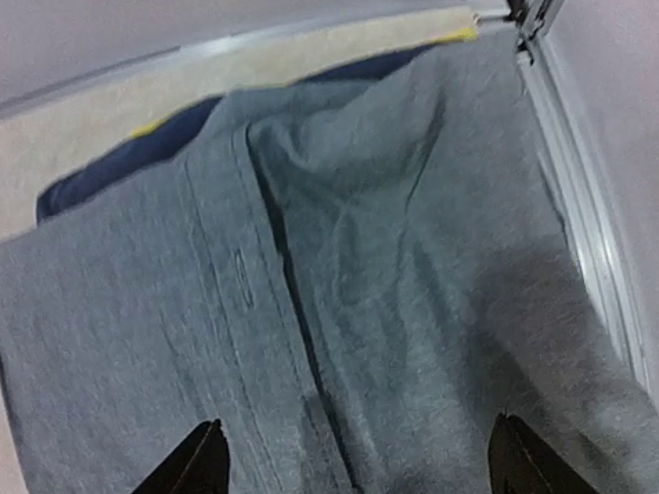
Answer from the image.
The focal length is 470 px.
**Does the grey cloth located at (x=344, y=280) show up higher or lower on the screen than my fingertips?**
higher

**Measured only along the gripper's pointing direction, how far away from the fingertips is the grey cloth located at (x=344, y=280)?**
approx. 0.079 m

